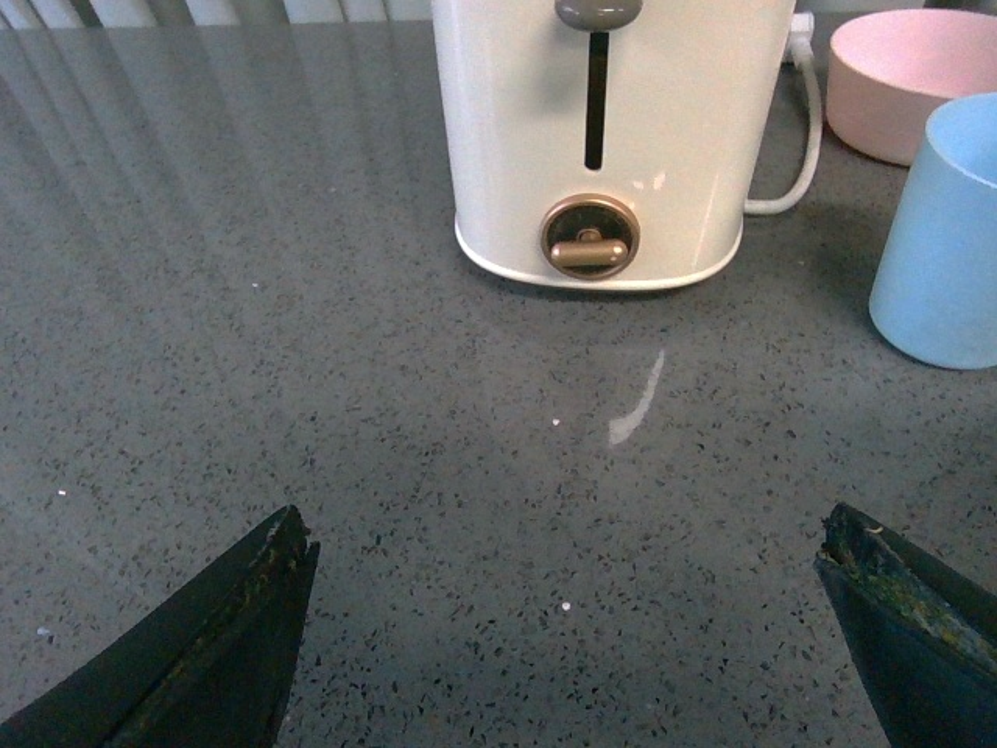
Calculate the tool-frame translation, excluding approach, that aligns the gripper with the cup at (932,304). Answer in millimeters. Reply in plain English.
To line the gripper up with the cup at (932,304) in its own frame, it should move 155 mm right and 21 mm down.
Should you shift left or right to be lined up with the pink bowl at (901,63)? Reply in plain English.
Compared with the jaws, the pink bowl at (901,63) is off to the right.
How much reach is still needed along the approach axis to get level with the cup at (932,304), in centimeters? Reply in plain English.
In the pointing direction, the distance still to close between the jaws and the cup at (932,304) is 13.8 cm.
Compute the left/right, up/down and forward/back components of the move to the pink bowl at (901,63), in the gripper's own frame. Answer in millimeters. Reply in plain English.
In the end effector's own frame, reaching the pink bowl at (901,63) takes a move of 244 mm right, 50 mm up and 356 mm forward.
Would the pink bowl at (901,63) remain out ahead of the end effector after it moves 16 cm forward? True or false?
true
